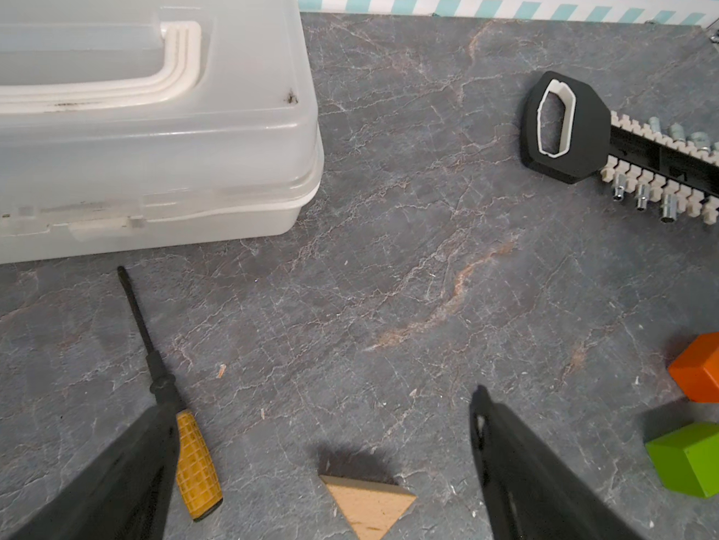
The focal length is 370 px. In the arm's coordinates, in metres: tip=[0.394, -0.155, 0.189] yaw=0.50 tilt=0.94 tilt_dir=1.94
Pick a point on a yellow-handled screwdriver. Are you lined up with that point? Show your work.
Yellow-handled screwdriver: pixel (197, 464)
Spot straight below the gripper: (275, 422)
Gap right in the picture: about -0.046 m
Gap up in the picture: about -0.020 m
Picture right, in the arm's axes = (cos(yaw), sin(yaw)) = (cos(0.50), sin(0.50)) = (0.878, 0.479)
Picture up, in the arm's axes = (-sin(yaw), cos(yaw)) = (-0.479, 0.878)
Move = gap right * picture right + gap up * picture up = -0.046 * (0.878, 0.479) + (-0.020) * (-0.479, 0.878) = (-0.031, -0.040) m
Target = tip + move = (0.394, -0.155) + (-0.031, -0.040) = (0.363, -0.195) m
Length of the move = sqrt((-0.031)^2 + (-0.040)^2) = 0.051 m
Lined up (within 0.02 m)? 0.051 >= 0.02, so no
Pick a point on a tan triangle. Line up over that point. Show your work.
Tan triangle: pixel (368, 508)
Spot straight below the gripper: (275, 422)
Gap right in the picture: about 0.054 m
Gap up in the picture: about -0.042 m
Picture right, in the arm's axes = (cos(yaw), sin(yaw)) = (cos(0.50), sin(0.50)) = (0.878, 0.479)
Picture up, in the arm's axes = (-sin(yaw), cos(yaw)) = (-0.479, 0.878)
Move = gap right * picture right + gap up * picture up = 0.054 * (0.878, 0.479) + (-0.042) * (-0.479, 0.878) = (0.068, -0.011) m
Target = tip + move = (0.394, -0.155) + (0.068, -0.011) = (0.462, -0.166) m
Length of the move = sqrt(0.068^2 + (-0.011)^2) = 0.069 m
Lined up before moving (within 0.02 m)? 0.069 >= 0.02, so no
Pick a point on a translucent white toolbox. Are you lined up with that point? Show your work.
Translucent white toolbox: pixel (45, 131)
Spot straight below the gripper: (275, 422)
Gap right in the picture: about -0.117 m
Gap up in the picture: about 0.111 m
Picture right, in the arm's axes = (cos(yaw), sin(yaw)) = (cos(0.50), sin(0.50)) = (0.878, 0.479)
Picture up, in the arm's axes = (-sin(yaw), cos(yaw)) = (-0.479, 0.878)
Move = gap right * picture right + gap up * picture up = -0.117 * (0.878, 0.479) + 0.111 * (-0.479, 0.878) = (-0.156, 0.041) m
Target = tip + move = (0.394, -0.155) + (-0.156, 0.041) = (0.238, -0.114) m
Length of the move = sqrt((-0.156)^2 + 0.041^2) = 0.161 m
Lined up (within 0.02 m)? 0.161 >= 0.02, so no
